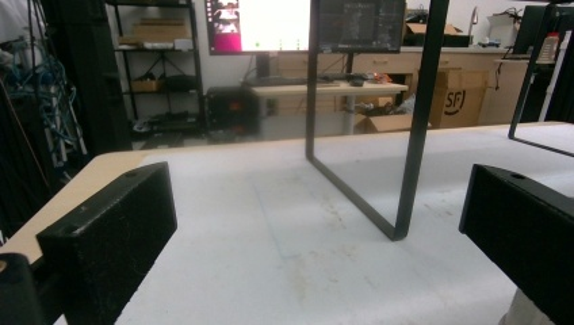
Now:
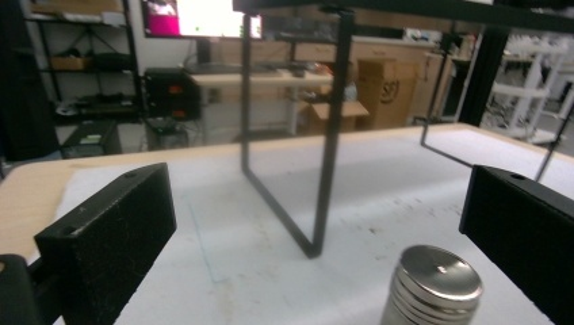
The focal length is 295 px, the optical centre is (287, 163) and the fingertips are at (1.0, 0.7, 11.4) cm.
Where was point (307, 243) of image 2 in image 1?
[388, 225]
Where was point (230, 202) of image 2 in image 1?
[296, 184]
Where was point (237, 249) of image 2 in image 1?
[307, 228]
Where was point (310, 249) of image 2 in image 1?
[392, 231]
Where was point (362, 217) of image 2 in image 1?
[449, 203]
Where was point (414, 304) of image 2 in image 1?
out of view
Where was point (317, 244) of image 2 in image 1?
[402, 226]
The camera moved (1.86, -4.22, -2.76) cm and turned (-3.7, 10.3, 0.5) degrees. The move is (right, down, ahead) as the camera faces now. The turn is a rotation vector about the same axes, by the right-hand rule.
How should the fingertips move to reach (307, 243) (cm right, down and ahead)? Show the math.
Match in image 1: (388, 225)
Lens distortion: small
Corrected for the turn = (388, 225) rotated by (3.7, -10.3, -0.5) degrees = (331, 202)
Shift in y = 202 − 243 = -41 px
Pixels from centre = 202 − 163 = 39 px
Depth = (focal length × move down − pixels from centre × move ahead) / shift = (295 × (-4.22) − 39 × (-2.76)) / (-41) = (-1244.9 − (-107.64)) / (-41) = -1137.26 / (-41) = 27.7 cm
Right of the camera = (x − centre x) × depth / focal length = (307 − 287) × 27.7 / 295 = 1.9 cm
Down from the camera = (y − centre y) × depth / focal length = (243 − 163) × 27.7 / 295 = 7.5 cm
From the fingertips = (right, down, depth) − fingertips = (1.9, 7.5, 27.7) − (1.0, 0.7, 11.4) = (0.9, 6.8, 16.3) cm
Would the fingertips close on that exact spot? no
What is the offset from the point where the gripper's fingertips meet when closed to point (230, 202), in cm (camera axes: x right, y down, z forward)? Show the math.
Match in image 1: (296, 184)
Lens distortion: small
Corrected for the turn = (296, 184) rotated by (3.7, -10.3, -0.5) degrees = (243, 165)
Shift in y = 165 − 202 = -37 px
Pixels from centre = 165 − 163 = 2 px
Depth = (focal length × move down − pixels from centre × move ahead) / shift = (295 × (-4.22) − 2 × (-2.76)) / (-37) = (-1244.9 − (-5.52)) / (-37) = -1239.38 / (-37) = 33.5 cm
Right of the camera = (x − centre x) × depth / focal length = (230 − 287) × 33.5 / 295 = -6.5 cm
Down from the camera = (y − centre y) × depth / focal length = (202 − 163) × 33.5 / 295 = 4.4 cm
From the fingertips = (right, down, depth) − fingertips = (-6.5, 4.4, 33.5) − (1.0, 0.7, 11.4) = (-7.5, 3.7, 22.1) cm
Would the fingertips close on that exact spot? no
